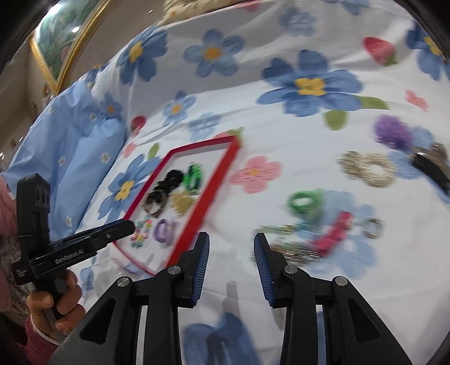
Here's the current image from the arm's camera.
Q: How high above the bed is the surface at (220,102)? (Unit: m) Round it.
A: 0.03
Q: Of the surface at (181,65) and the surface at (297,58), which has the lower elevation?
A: surface at (297,58)
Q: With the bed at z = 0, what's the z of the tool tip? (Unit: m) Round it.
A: 0.08
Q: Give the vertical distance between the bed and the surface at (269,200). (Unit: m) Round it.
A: 0.00
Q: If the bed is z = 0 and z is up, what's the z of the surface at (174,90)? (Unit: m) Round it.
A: 0.12
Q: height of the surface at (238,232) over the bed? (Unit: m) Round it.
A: 0.00
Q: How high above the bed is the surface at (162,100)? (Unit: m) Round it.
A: 0.10
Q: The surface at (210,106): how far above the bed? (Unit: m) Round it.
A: 0.03
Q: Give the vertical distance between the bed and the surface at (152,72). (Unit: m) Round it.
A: 0.22
